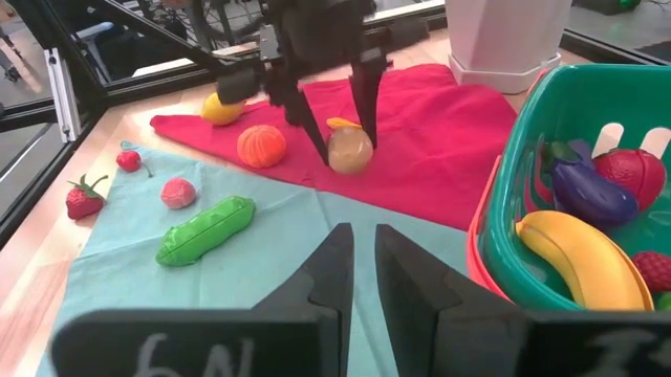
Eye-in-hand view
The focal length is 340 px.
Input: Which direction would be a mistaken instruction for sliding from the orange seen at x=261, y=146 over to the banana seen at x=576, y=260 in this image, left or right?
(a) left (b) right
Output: a
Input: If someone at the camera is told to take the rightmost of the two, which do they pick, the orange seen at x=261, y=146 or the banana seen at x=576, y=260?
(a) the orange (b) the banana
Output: b
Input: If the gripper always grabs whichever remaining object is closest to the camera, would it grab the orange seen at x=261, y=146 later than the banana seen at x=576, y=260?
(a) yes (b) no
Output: a
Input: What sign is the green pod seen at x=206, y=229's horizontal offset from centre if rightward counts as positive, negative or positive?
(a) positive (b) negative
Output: b
